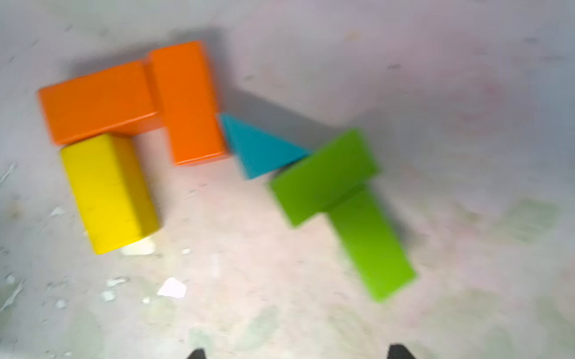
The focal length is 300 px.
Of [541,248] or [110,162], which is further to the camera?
[541,248]

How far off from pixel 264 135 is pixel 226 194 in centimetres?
5.1

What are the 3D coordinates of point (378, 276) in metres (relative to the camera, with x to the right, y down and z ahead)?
(0.053, 0.053, 0.174)

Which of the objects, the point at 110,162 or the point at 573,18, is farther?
the point at 573,18

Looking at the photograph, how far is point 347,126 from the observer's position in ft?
0.66

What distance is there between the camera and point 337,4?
0.20 meters

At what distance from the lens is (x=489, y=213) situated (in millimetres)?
206

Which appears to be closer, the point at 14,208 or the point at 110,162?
the point at 110,162

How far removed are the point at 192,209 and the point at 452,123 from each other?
0.600 feet

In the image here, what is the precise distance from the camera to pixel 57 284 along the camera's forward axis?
0.637ft

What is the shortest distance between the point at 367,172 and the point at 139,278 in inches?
6.30

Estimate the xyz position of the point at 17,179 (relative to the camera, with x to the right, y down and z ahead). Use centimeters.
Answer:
(-17.4, 0.0, 19.2)

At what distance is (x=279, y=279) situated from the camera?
0.20 m

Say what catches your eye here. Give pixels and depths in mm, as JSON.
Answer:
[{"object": "yellow brick", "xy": [111, 191], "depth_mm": 170}, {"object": "teal triangle", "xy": [261, 149], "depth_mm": 170}]

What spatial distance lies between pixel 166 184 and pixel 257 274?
8.2 cm

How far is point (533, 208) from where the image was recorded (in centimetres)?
20.7

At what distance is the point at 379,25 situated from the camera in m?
0.20

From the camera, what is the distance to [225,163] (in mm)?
198
